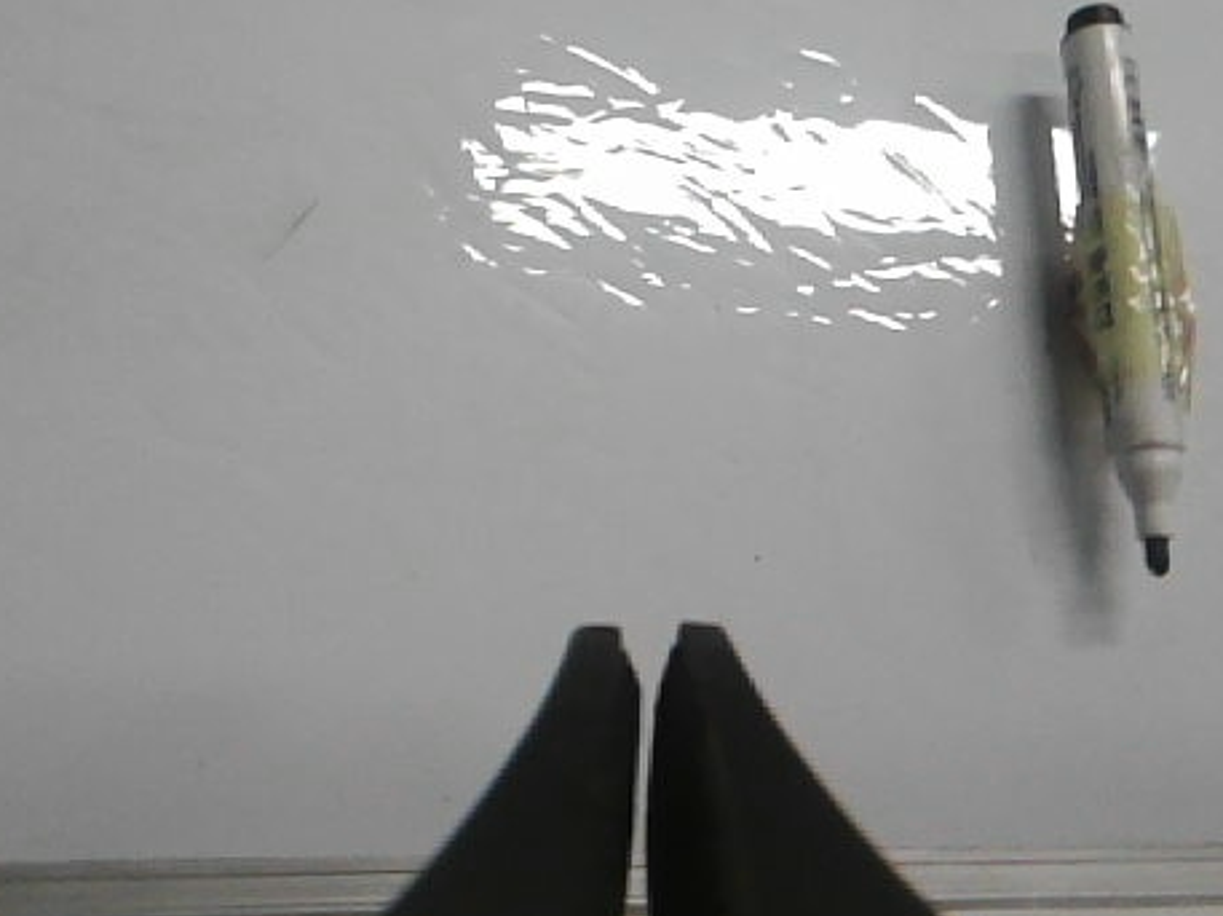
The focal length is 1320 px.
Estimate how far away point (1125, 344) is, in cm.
27.0
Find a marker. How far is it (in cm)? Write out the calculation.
Position in the image: (1138, 312)
Edges: (1092, 5), (1169, 541)
Span in pixels = √((1169 − 1092)² + (541 − 5)²) = 542 px
Actual span ≈ 11.5 cm
Distance from the camera = focal length × actual span / span in pixels = 1320 × 11.5 / 542 = 28.0 cm
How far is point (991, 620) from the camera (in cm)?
28.1
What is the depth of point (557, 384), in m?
0.284
